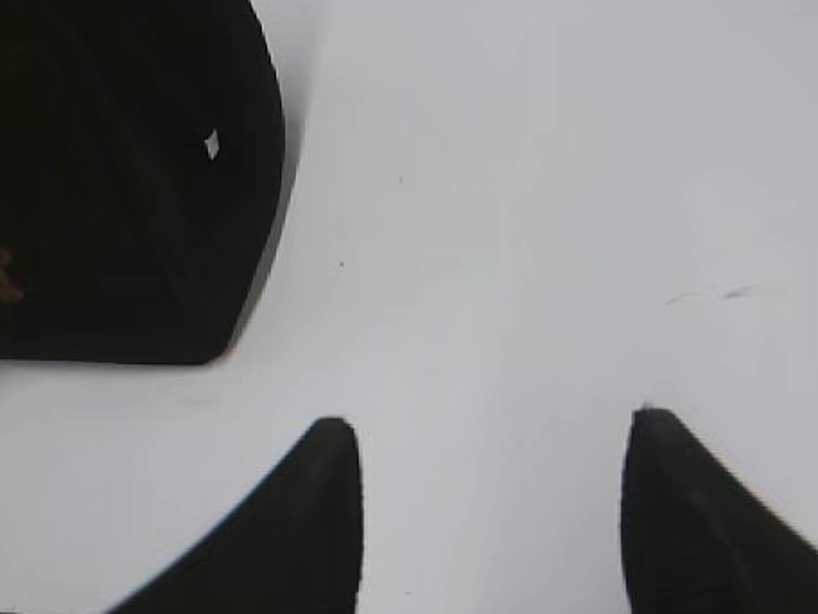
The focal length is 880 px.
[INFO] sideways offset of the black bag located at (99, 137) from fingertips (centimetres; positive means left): 13
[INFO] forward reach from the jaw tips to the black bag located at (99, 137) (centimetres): 20
